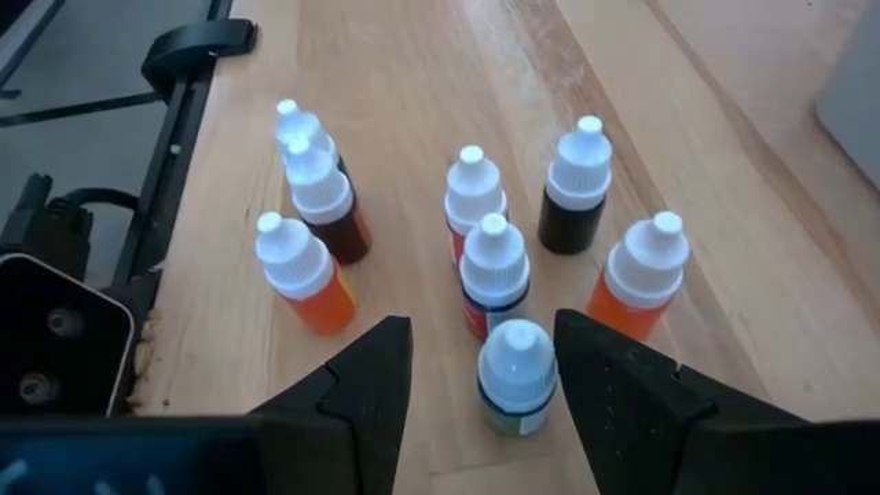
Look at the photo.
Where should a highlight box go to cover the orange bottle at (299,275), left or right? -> Left.
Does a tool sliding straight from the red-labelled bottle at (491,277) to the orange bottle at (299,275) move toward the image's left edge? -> Yes.
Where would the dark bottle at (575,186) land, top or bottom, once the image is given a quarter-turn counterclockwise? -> Top.
